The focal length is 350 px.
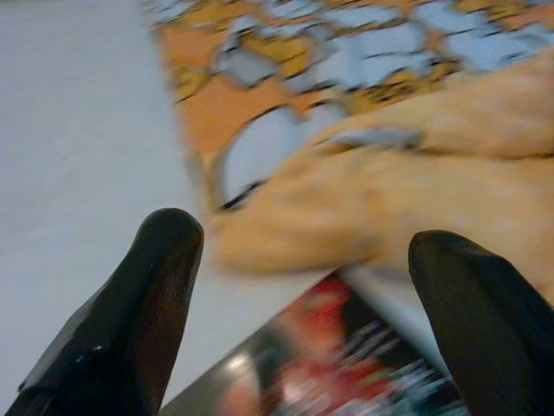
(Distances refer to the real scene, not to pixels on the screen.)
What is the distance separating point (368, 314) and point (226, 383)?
0.291 ft

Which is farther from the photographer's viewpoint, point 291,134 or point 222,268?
point 291,134

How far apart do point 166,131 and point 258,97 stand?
0.099 meters

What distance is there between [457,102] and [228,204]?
182 millimetres

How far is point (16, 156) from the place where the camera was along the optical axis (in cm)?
34.5

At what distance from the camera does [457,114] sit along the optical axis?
0.799 feet

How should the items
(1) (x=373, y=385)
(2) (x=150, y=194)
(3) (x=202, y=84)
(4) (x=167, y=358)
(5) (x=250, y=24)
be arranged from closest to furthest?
(4) (x=167, y=358)
(1) (x=373, y=385)
(2) (x=150, y=194)
(3) (x=202, y=84)
(5) (x=250, y=24)

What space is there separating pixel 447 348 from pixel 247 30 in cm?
48.9

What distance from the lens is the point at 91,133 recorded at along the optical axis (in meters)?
0.365

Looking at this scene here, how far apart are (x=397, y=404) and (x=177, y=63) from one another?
1.407 ft

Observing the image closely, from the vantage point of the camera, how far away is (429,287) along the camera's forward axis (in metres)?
0.094

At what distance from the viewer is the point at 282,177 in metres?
0.231

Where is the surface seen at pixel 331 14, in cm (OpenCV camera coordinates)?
(8.2, -29.3, 52.8)

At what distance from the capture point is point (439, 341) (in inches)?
3.52

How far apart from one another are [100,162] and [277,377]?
0.844 ft

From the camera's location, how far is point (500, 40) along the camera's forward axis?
16.89 inches

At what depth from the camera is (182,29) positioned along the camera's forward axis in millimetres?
518

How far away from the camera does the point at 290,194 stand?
0.218 metres

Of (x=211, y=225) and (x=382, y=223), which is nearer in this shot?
(x=382, y=223)

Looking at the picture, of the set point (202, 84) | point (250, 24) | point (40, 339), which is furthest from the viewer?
point (250, 24)

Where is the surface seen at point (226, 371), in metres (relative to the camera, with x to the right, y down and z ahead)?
(-0.028, 0.091, 0.194)

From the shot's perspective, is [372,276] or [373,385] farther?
[372,276]

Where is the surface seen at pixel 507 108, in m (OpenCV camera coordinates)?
(0.159, -0.068, 0.239)
